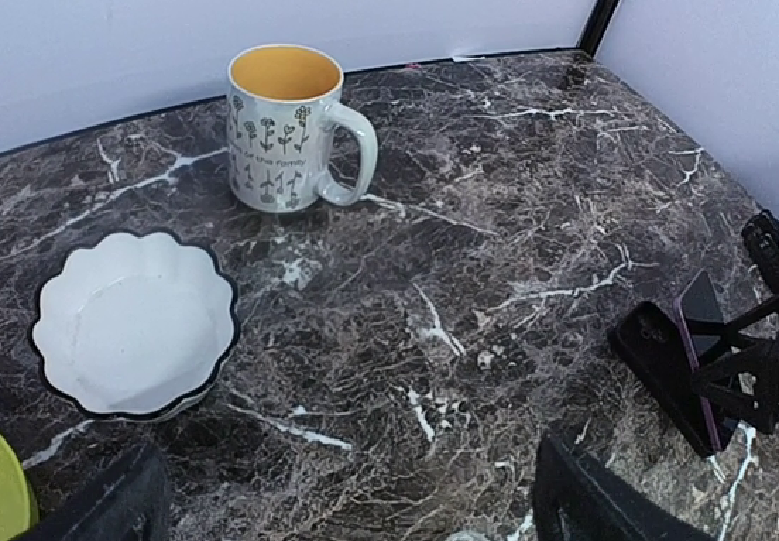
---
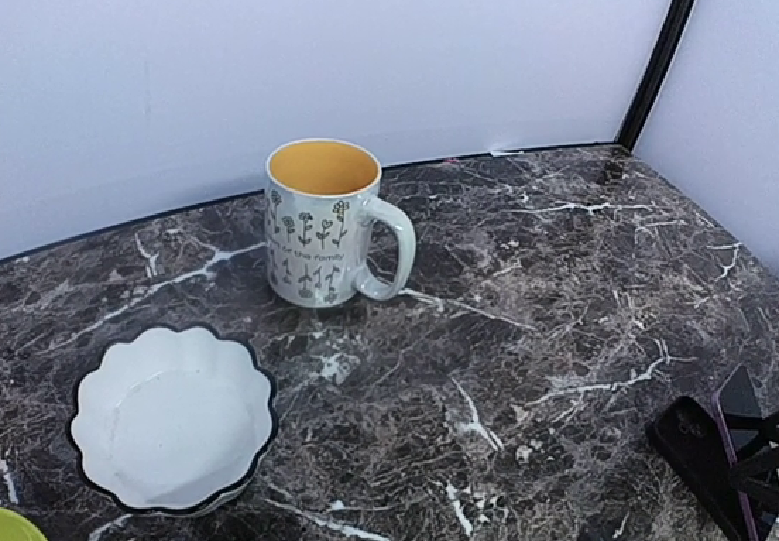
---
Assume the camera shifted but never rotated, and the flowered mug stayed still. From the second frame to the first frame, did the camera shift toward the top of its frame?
No.
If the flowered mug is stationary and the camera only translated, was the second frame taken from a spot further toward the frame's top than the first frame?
Yes.
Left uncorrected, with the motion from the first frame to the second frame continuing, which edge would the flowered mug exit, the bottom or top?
Bottom.
